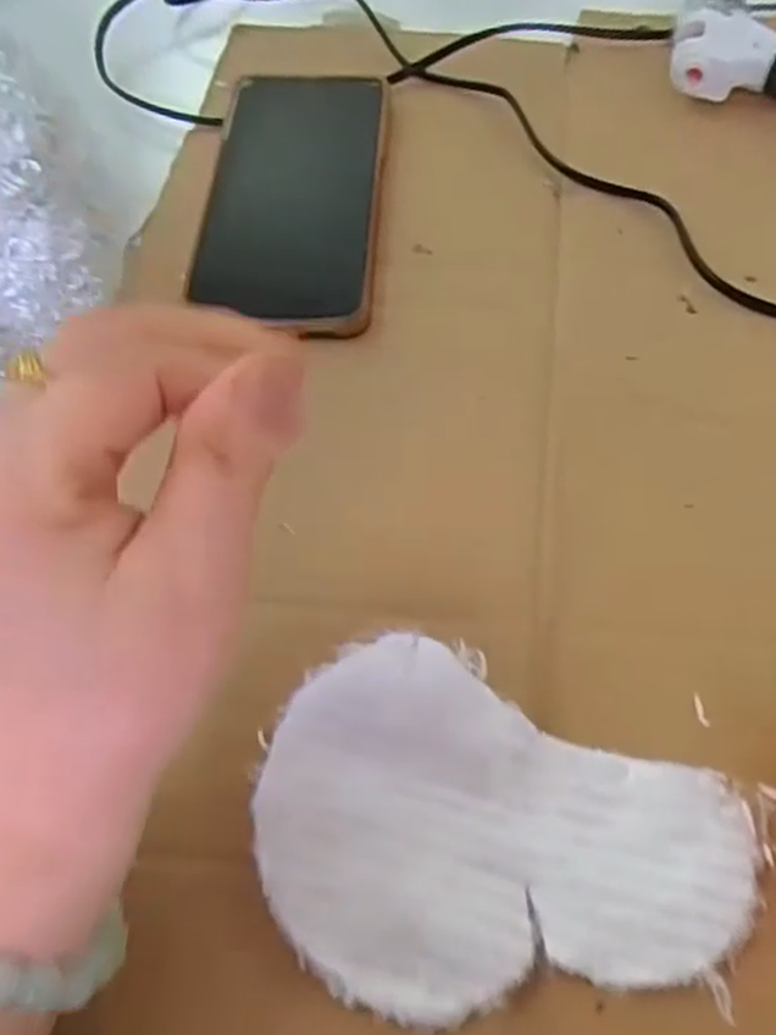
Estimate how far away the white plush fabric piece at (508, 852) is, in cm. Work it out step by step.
Edge pixels: (253, 836), (760, 836)
Actual span across the line of sight ~ 14.4 cm
Apparent span = 760 - 253 = 507 px
Focal length ~ 850 px
Depth = focal length * actual span / apparent span = 850 * 14.4 / 507 = 24.1 cm
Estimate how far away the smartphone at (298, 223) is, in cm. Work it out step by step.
Edge pixels: (298, 77), (300, 335)
Actual span across the line of sight ~ 11.8 cm
Apparent span = sqrt((300 - 298)**2 + (335 - 77)**2) = 258 px
Depth = focal length * actual span / apparent span = 850 * 11.8 / 258 = 38.9 cm
